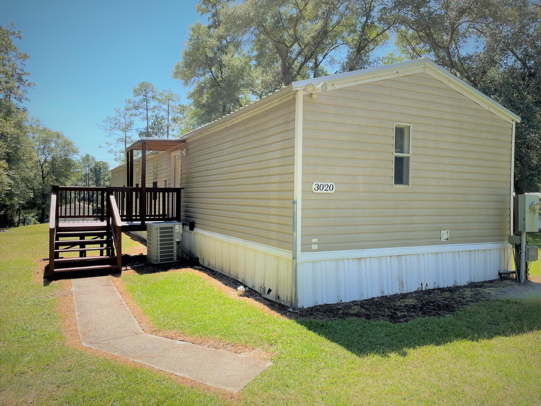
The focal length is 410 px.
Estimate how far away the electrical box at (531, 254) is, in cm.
759.9
